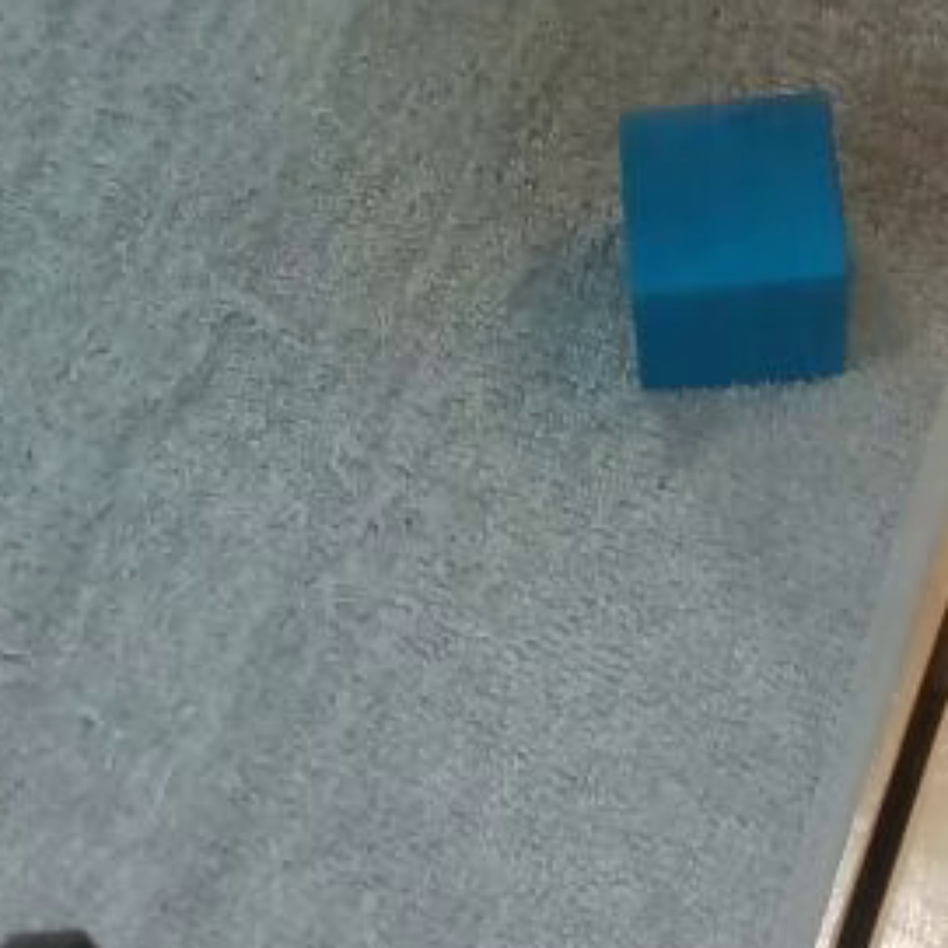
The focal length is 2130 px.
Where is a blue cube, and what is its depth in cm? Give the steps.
Pixel: (732, 208)
Edge pixels: (722, 105), (750, 380)
Span in pixels = √((750 - 722)² + (380 - 105)²) = 276 px
Physical span ≈ 5.4 cm
Distance from the camera = focal length · physical span / span in pixels = 2130 · 5.4 / 276 = 41.7 cm
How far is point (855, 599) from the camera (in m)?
0.40
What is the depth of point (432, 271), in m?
0.44
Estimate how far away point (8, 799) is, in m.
0.40
